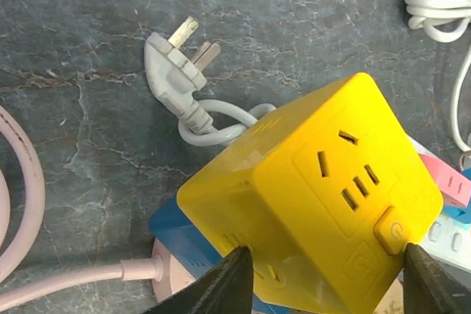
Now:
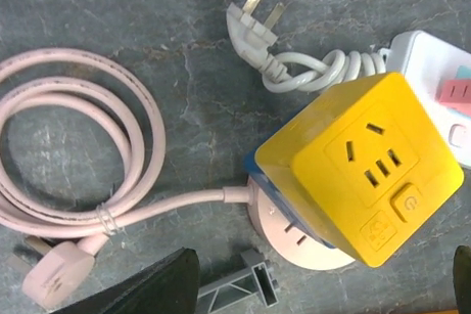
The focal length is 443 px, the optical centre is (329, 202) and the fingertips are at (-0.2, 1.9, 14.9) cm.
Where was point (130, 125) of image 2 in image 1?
out of view
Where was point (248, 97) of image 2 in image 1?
[159, 147]
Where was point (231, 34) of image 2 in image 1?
[149, 69]
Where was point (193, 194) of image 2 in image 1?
[77, 273]
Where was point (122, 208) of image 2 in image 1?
out of view
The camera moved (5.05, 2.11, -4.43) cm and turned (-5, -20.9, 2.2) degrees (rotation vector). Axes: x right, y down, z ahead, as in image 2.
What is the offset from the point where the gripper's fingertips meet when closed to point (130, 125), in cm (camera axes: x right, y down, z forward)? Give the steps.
In image 1: out of view, so can't triangulate
Depth by eye ≈ 25.4 cm
Right of the camera = (x − centre x) × depth ÷ focal length = (130 − 329) × 25.4 ÷ 443 = -11.4 cm
Down from the camera = (y − centre y) × depth ÷ focal length = (125 − 202) × 25.4 ÷ 443 = -4.4 cm
From the fingertips = (right, down, depth) − fingertips = (-11.4, -4.4, 25.4) − (-0.2, 1.9, 14.9) = (-11.2, -6.3, 10.5) cm
Between the fingers? no
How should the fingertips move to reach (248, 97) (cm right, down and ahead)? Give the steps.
In image 1: (159, 147)
Lens distortion: small
With the camera's turn undone = (159, 147) rotated by (5, 20.9, -2.2) degrees = (325, 115)
Parallax in x = 325 − 248 = 77 px
Pixels from centre = 325 − 329 = -4 px
Depth = (focal length × move right − pixels from centre × move ahead) ÷ parallax = (443 × 5.05 − (-4) × (-4.43)) ÷ 77 = (2237.15 − 17.72) ÷ 77 = 2219.43 ÷ 77 = 28.8 cm
Right of the camera = (x − centre x) × depth ÷ focal length = (248 − 329) × 28.8 ÷ 443 = -5.3 cm
Down from the camera = (y − centre y) × depth ÷ focal length = (97 − 202) × 28.8 ÷ 443 = -6.8 cm
From the fingertips = (right, down, depth) − fingertips = (-5.3, -6.8, 28.8) − (-0.2, 1.9, 14.9) = (-5.1, -8.7, 13.9) cm
Between the fingers? no
